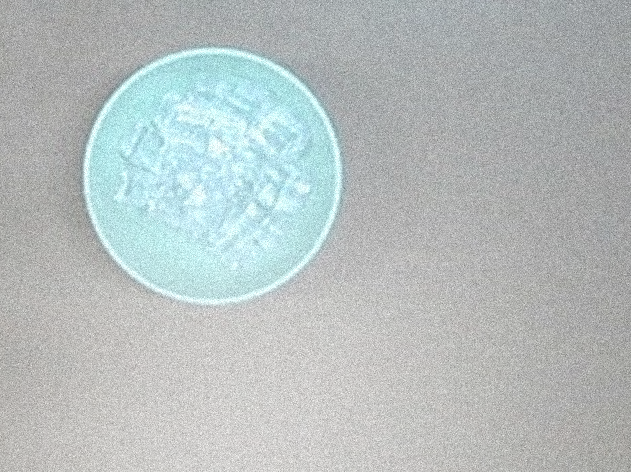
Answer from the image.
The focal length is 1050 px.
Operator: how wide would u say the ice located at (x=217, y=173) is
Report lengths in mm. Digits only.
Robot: 96
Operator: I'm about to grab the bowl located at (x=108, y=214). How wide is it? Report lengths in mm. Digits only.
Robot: 137
